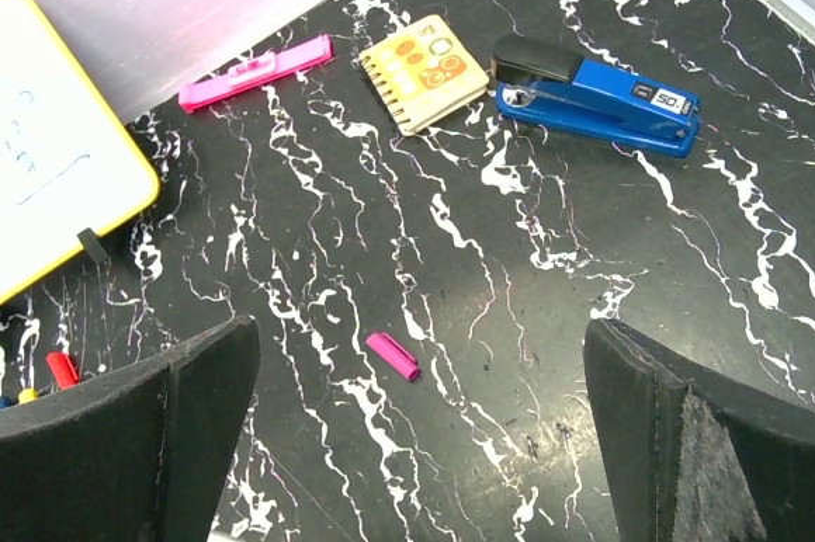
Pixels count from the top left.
**If the left and right halves of the photo were swapped, would the blue stapler end up in the left half?**
yes

**Pulling the blue stapler toward the side edge of the photo it's closest to: right or left?**
right

